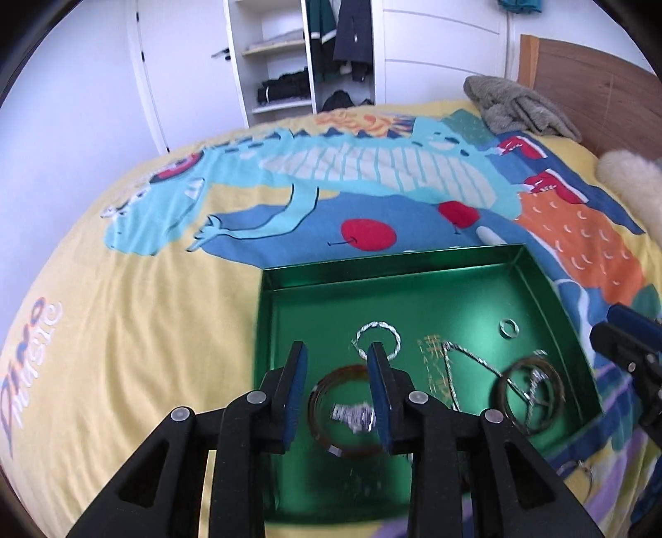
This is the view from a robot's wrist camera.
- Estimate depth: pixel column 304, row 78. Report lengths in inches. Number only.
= 41.9
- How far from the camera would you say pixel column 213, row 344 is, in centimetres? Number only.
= 22.4
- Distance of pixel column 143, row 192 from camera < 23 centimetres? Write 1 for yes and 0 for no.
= 0
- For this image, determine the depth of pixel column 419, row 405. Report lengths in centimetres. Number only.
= 7.3
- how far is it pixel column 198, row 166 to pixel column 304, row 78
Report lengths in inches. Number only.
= 38.8
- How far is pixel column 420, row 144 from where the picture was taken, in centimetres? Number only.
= 49.8
